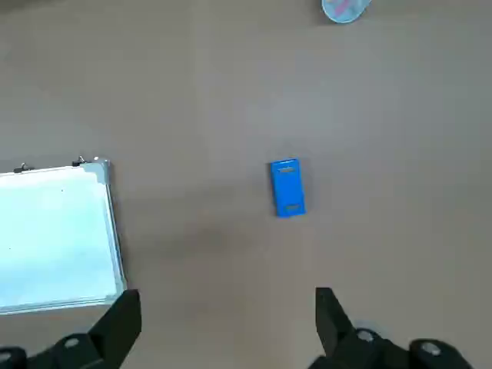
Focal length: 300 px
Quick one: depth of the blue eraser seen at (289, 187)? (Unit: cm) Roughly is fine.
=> 57
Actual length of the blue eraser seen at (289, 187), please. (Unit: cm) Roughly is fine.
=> 11
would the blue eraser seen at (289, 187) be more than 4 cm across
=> yep
